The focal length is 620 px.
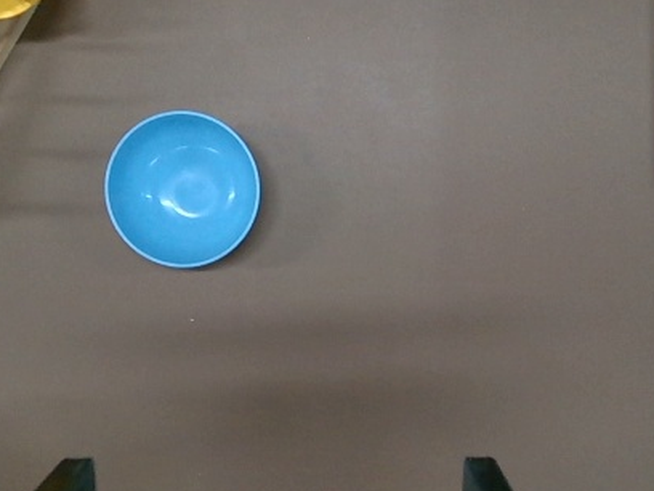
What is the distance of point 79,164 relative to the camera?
1.900 feet

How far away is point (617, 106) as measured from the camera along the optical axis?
571 millimetres

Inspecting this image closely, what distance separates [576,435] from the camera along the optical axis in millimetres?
597

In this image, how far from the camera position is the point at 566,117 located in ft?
1.88

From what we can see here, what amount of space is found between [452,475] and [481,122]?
337 mm

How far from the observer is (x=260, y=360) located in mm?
594

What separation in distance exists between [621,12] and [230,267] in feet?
1.41

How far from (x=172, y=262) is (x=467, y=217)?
273mm

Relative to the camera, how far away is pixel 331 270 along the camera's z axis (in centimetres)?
58.6

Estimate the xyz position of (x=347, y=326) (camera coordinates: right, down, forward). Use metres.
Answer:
(0.019, 0.076, 0.590)

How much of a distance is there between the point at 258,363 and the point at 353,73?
286 mm

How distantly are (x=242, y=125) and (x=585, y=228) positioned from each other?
33.4 centimetres

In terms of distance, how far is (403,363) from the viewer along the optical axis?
59.3 cm

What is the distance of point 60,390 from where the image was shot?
0.60 metres

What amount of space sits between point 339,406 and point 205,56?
35.2cm

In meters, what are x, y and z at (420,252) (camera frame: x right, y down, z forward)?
(0.088, 0.007, 0.584)

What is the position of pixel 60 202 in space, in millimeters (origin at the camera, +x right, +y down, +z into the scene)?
(-252, -40, 582)

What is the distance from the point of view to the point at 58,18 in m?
0.57
